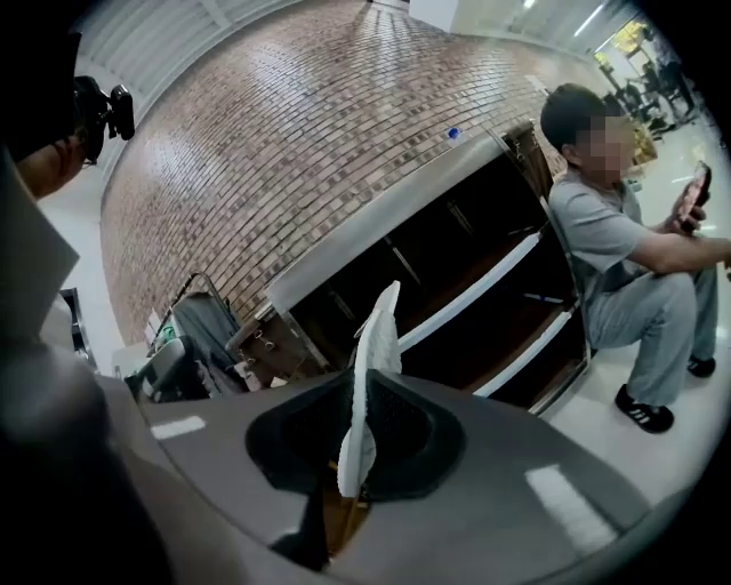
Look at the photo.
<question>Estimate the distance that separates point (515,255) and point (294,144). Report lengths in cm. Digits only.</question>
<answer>120.5</answer>
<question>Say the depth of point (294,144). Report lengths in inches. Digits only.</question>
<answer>31.7</answer>
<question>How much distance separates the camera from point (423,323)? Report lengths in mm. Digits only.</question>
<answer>431</answer>
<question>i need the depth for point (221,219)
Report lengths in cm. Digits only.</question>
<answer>86.2</answer>
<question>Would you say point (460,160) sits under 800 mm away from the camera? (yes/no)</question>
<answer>yes</answer>
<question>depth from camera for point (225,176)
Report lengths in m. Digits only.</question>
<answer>0.831</answer>
